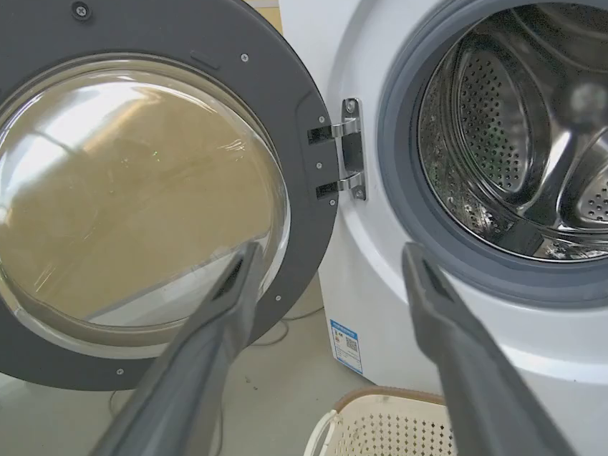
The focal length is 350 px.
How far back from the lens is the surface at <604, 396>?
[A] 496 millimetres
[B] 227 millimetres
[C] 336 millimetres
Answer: [C] 336 millimetres
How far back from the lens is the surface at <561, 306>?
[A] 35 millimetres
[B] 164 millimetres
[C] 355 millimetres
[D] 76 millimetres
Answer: [C] 355 millimetres
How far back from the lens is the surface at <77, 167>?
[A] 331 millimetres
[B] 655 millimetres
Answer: [A] 331 millimetres
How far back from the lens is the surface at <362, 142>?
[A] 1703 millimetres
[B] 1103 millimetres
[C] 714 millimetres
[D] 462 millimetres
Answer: [D] 462 millimetres
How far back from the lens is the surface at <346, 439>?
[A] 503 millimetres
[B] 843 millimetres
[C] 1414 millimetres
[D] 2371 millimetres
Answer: [A] 503 millimetres
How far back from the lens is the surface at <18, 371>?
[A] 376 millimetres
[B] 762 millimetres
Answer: [A] 376 millimetres
